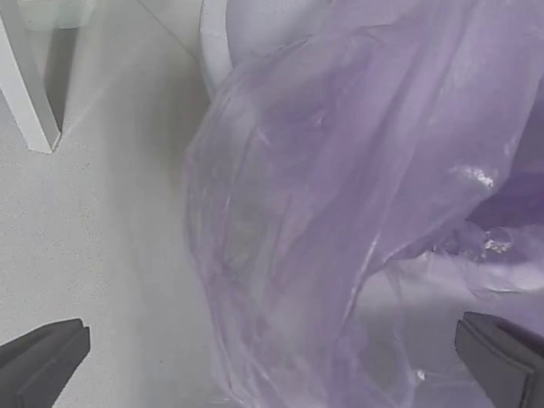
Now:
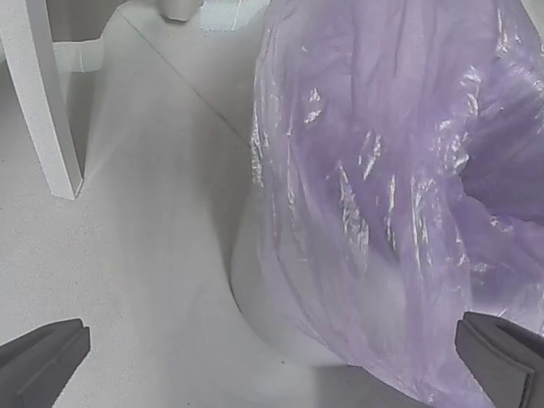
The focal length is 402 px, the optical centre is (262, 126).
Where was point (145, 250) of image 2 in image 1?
[123, 206]
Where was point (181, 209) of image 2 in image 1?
[162, 164]
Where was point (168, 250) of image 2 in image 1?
[146, 205]
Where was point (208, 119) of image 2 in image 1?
[194, 72]
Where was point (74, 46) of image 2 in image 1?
[56, 2]
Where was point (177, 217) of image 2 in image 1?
[157, 171]
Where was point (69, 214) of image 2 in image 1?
[47, 170]
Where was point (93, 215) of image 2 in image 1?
[71, 170]
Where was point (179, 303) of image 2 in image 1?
[156, 260]
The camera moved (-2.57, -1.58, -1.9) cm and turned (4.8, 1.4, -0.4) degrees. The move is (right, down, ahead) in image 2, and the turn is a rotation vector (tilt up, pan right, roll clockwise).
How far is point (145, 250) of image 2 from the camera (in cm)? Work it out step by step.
Match in image 1: (123, 206)
Lens distortion: too large to triangulate
Estimated depth ≈ 35.4 cm
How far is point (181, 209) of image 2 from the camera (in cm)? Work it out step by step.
Match in image 1: (162, 164)
Lens distortion: small
Corrected for the turn = (162, 164) rotated by (-4.8, -1.4, 0.4) degrees = (150, 198)
Parallax in x = 150 - 181 = -31 px
Pixels from centre = 150 - 262 = -112 px
Depth = (focal length * move right - pixels from centre * move ahead) / parallax = (402 * (-2.57) - (-112) * (-1.9)) / (-31) = (-1033.14 - 212.8) / (-31) = -1245.94 / (-31) = 40.2 cm
